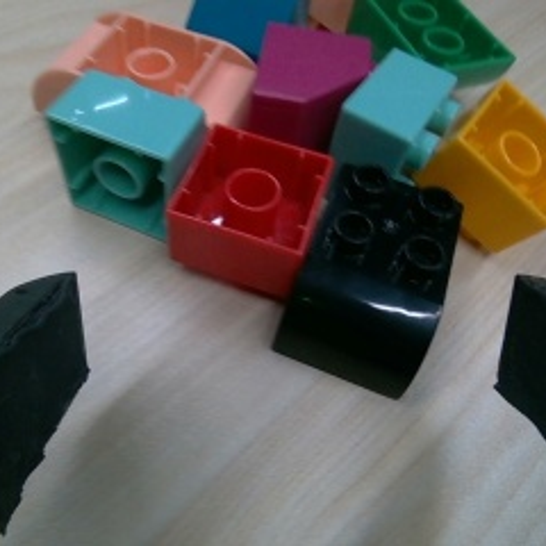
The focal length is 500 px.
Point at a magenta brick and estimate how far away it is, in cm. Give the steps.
Location: (305, 78)
Edges: (255, 73), (346, 95)
Size in pixels = √((346 - 255)² + (95 - 73)²) = 94 px
Actual size ≈ 2.4 cm
Distance from the camera = focal length · actual size / size in pixels = 500 · 2.4 / 94 = 12.8 cm
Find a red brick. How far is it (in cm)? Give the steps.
Location: (251, 210)
Edges: (221, 279), (268, 138)
Size in pixels = √((268 - 221)² + (279 - 138)²) = 149 px
Actual size ≈ 3.6 cm
Distance from the camera = focal length · actual size / size in pixels = 500 · 3.6 / 149 = 12.1 cm
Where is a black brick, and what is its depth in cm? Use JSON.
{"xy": [374, 287], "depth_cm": 10.7}
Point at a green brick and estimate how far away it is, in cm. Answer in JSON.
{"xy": [435, 35], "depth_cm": 15.7}
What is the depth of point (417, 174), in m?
0.133
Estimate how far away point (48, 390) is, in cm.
7.6
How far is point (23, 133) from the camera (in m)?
0.150
